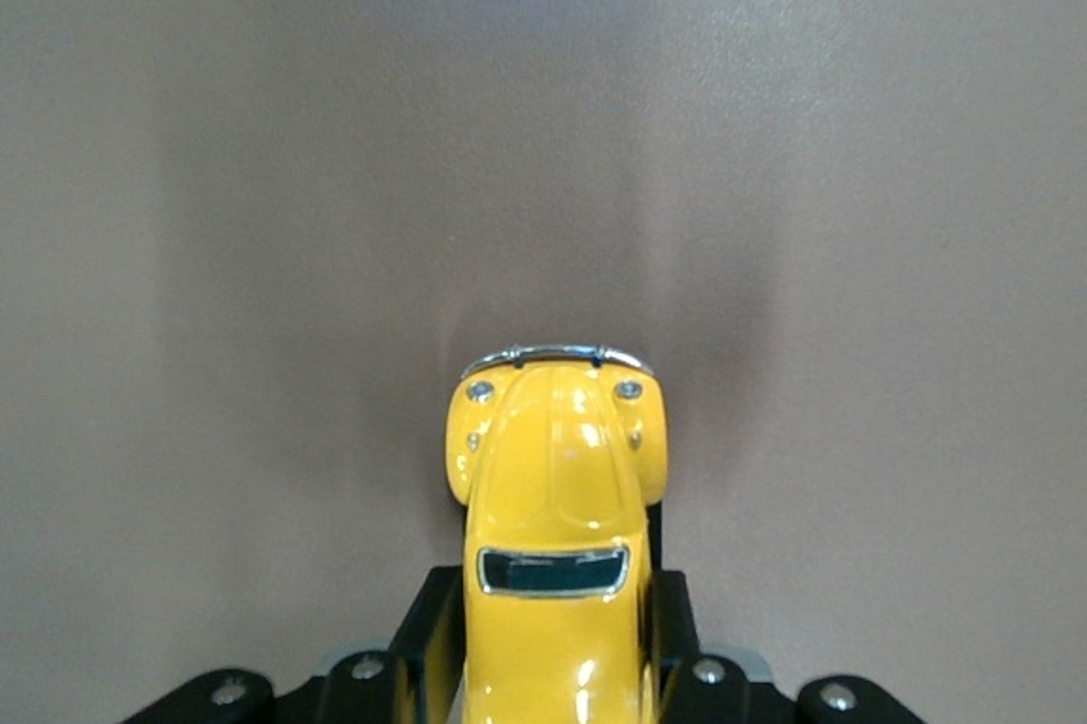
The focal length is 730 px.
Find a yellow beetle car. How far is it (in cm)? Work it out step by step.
Location: (556, 445)
Opposite edges: (464, 570), (651, 570)
Apparent size = 651 - 464 = 187 px
Actual size ≈ 3.6 cm
Distance from the camera = focal length × actual size / apparent size = 730 × 3.6 / 187 = 14.1 cm
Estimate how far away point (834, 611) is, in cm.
17.2
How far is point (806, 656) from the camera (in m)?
0.174
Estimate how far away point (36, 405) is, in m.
0.164
